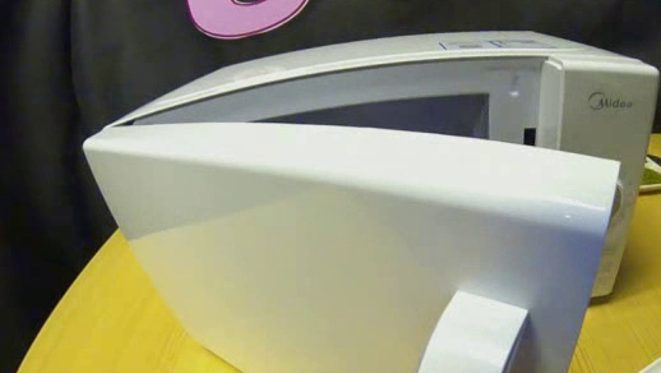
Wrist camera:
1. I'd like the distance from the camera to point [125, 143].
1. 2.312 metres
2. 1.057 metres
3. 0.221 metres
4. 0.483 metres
3.
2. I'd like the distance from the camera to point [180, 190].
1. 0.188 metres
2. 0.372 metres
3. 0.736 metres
1.
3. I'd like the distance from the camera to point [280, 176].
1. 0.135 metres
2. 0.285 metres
1.
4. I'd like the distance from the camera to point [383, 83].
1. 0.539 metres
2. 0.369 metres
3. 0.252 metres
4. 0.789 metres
3.
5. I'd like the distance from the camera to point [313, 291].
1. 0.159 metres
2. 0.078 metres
1.
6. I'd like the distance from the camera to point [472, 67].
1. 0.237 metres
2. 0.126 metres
1.
